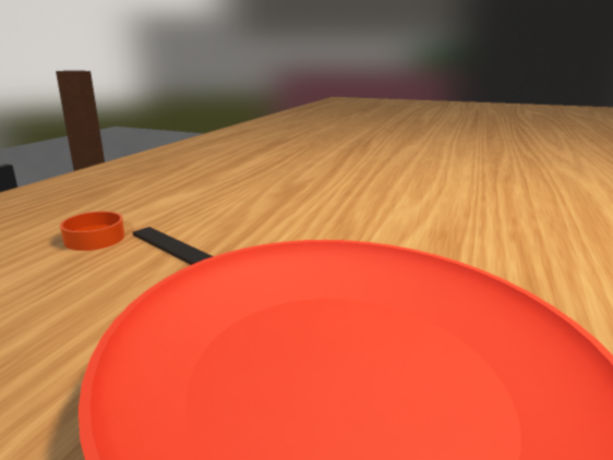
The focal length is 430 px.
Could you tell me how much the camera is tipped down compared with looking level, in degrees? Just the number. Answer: 22
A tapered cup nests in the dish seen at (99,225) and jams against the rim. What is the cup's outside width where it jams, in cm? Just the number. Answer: 4.7
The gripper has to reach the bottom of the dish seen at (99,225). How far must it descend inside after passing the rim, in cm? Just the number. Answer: 1.3
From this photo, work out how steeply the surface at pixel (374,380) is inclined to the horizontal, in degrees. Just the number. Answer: 0
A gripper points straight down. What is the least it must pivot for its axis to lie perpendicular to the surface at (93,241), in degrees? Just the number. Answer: 88
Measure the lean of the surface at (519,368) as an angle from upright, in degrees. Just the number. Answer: 65
